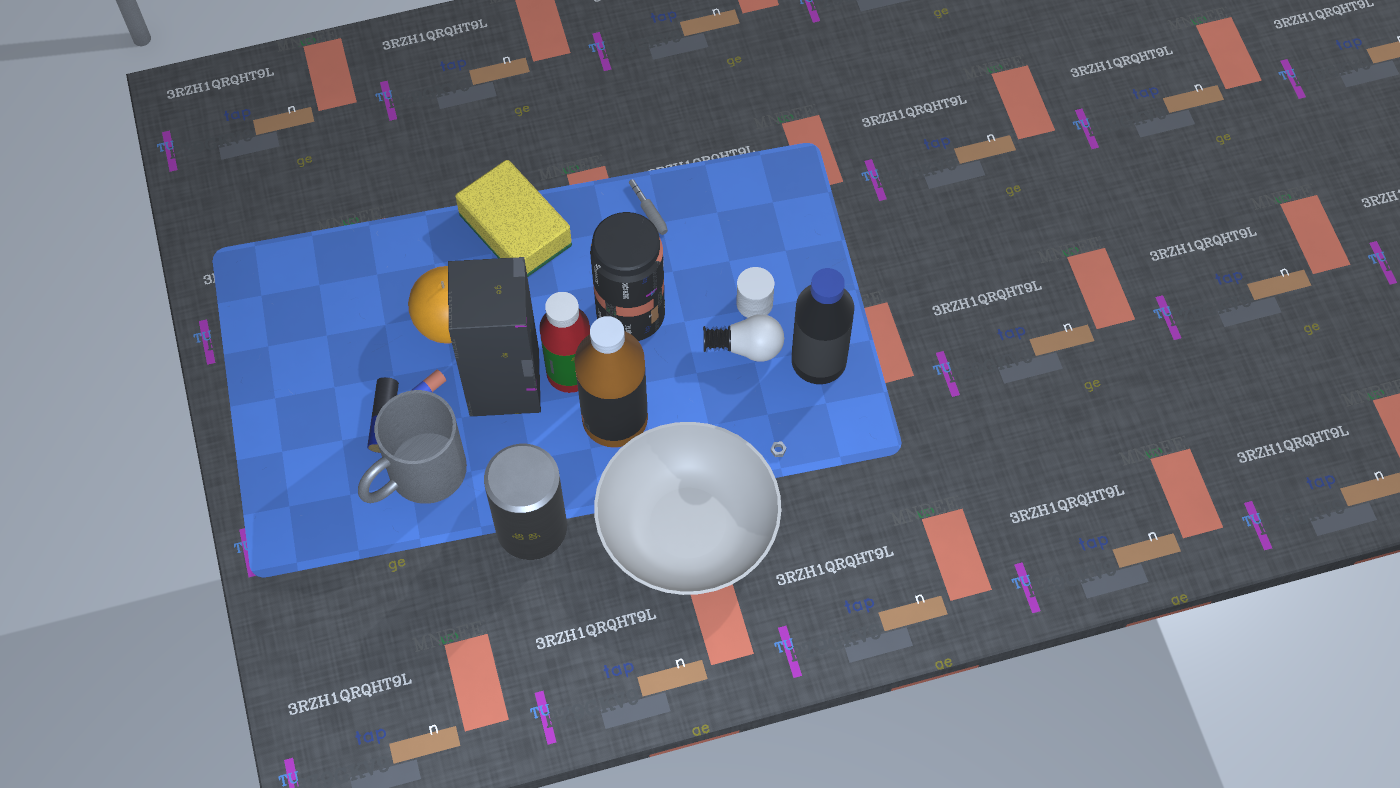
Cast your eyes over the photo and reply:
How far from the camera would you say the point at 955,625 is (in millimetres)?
1831

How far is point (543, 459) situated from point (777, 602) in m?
0.257

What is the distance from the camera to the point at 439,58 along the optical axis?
210.3 centimetres

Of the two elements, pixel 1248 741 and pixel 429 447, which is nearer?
pixel 429 447

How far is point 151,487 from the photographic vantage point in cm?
281.9

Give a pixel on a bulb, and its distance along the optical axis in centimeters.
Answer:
[748,338], 191.4 centimeters

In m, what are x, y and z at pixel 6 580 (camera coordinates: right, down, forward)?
(-0.947, 0.255, 2.759)

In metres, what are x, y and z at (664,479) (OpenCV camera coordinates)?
(-0.033, 0.080, 1.888)

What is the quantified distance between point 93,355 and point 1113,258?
5.168ft

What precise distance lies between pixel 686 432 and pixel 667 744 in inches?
11.39

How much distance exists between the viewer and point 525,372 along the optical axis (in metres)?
1.845

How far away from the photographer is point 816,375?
6.300 feet

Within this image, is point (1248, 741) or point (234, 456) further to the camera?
point (1248, 741)

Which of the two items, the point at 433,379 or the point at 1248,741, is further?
the point at 1248,741

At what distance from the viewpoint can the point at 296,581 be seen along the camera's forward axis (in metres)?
1.850

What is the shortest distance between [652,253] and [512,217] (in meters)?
0.203

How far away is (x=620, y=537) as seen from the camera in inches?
72.82

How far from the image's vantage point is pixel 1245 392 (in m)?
1.933
